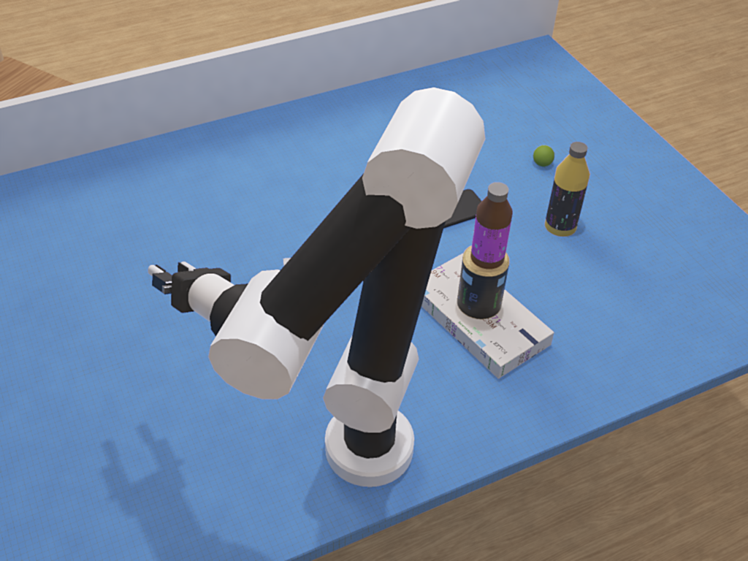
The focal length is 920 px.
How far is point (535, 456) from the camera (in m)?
1.368
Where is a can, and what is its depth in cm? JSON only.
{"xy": [481, 288], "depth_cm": 144.3}
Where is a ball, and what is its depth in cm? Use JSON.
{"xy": [543, 155], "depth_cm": 179.4}
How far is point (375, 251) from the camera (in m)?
0.952
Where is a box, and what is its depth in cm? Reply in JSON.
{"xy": [490, 335], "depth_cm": 147.8}
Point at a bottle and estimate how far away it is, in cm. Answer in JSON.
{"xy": [568, 192], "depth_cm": 161.1}
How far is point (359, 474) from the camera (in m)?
1.297
